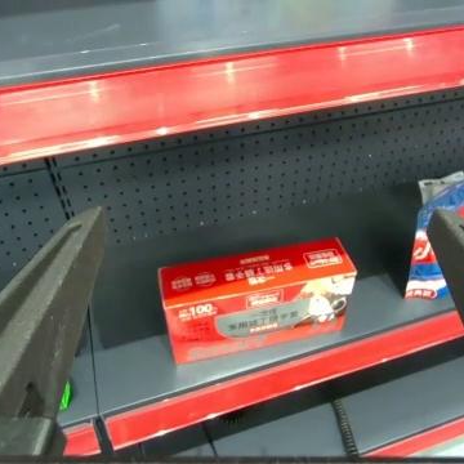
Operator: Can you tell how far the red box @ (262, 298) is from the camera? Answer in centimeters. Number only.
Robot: 50.9
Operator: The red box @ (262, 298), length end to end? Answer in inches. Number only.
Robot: 9.3
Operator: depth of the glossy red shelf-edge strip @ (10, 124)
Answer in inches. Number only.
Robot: 9.2
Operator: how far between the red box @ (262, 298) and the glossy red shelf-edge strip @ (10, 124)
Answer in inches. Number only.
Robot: 13.6
